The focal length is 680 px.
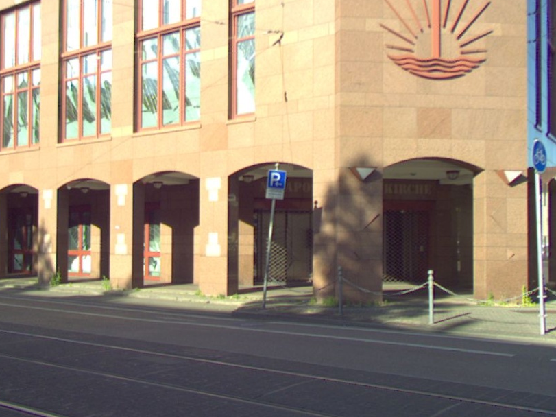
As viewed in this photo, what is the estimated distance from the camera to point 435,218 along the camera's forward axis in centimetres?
2489

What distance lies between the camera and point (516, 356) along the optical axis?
1299 cm

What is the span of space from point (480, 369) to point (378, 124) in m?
7.92

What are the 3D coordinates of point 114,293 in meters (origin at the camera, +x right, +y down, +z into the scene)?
(-6.28, 3.19, 25.70)

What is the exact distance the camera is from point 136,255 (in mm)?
21379

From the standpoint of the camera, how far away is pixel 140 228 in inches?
849

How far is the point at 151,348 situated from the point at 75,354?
1.65 m

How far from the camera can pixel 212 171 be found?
19.7 metres

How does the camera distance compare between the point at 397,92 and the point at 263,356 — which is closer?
the point at 263,356

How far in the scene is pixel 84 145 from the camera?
23.0m

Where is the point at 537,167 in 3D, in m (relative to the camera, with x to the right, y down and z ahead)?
(4.61, -0.72, 13.46)

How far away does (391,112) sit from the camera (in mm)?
17914

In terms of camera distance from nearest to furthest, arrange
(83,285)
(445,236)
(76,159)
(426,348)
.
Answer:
(426,348) < (76,159) < (445,236) < (83,285)

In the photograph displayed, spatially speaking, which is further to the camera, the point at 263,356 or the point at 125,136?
the point at 125,136

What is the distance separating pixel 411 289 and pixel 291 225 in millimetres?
5075

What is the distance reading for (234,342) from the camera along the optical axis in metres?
14.3

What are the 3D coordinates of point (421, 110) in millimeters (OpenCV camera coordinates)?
(3484, -2387, 18069)

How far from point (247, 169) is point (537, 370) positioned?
31.9ft

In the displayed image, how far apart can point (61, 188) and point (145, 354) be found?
12776 mm

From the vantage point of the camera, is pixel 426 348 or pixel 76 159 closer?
pixel 426 348

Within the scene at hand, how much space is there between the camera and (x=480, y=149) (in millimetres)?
18408

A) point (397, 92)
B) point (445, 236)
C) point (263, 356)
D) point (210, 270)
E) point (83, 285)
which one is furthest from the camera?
point (83, 285)

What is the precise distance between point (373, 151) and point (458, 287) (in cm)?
918
